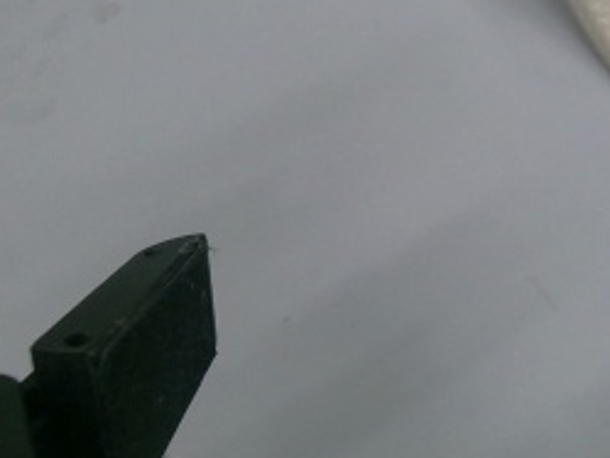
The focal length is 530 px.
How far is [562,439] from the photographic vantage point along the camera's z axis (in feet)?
0.485

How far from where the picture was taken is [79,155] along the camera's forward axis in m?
0.229

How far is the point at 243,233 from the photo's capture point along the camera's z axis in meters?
0.198

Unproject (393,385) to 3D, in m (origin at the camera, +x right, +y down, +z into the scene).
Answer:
(0.028, 0.049, 0.165)

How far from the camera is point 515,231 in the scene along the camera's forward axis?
0.577 ft

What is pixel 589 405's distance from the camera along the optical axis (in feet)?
0.491

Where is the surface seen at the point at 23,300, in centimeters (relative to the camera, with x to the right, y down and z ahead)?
(-10.2, 2.6, 20.7)

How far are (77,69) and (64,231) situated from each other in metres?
0.080

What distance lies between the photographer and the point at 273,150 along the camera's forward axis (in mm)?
210

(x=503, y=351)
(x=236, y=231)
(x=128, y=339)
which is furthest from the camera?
(x=236, y=231)

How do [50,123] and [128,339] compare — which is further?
[50,123]

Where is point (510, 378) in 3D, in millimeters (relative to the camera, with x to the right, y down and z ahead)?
(64, 46, 158)

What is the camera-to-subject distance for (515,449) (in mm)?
150

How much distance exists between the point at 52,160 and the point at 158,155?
0.046 meters

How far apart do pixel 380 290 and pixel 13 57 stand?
206 millimetres

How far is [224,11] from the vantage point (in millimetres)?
247

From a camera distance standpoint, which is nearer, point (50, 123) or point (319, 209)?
point (319, 209)

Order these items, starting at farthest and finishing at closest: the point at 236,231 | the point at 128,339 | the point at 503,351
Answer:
1. the point at 236,231
2. the point at 503,351
3. the point at 128,339

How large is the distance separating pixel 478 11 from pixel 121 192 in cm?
16.4

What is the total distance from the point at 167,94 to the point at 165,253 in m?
0.157

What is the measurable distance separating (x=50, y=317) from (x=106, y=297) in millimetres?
139

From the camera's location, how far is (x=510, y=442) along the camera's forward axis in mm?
151
